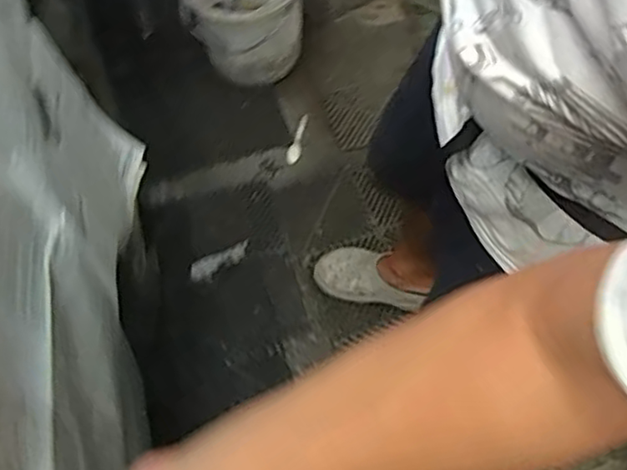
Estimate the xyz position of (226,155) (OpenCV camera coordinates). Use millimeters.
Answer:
(-220, -203, 1613)

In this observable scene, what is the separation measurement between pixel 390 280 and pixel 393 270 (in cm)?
3.2

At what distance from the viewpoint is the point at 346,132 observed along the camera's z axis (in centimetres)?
163.0

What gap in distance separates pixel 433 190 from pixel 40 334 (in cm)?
48.2

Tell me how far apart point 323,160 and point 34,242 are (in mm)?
1109

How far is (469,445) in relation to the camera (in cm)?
34.8

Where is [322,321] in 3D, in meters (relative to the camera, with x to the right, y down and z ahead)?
(0.018, 0.173, 1.369)

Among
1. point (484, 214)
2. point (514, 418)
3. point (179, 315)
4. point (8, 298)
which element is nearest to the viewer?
point (514, 418)

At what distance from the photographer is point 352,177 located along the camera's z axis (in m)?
1.55

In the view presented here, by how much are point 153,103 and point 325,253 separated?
0.63 meters

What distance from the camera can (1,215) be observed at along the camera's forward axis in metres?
0.49

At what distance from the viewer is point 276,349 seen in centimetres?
136.3

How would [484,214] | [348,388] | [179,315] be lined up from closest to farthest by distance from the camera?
[348,388], [484,214], [179,315]

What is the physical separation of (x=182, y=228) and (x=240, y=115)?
0.36 metres

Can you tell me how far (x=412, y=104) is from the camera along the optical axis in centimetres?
80.4

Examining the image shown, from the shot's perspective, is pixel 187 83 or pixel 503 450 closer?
pixel 503 450

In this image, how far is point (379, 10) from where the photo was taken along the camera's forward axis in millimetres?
1825

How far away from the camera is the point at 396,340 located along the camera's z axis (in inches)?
14.81

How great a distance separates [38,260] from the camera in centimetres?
52.5

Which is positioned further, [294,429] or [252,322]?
[252,322]

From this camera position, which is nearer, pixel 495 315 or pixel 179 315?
pixel 495 315

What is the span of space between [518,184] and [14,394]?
0.41 meters

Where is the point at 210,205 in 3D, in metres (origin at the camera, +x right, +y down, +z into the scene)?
(-0.245, -0.073, 1.534)
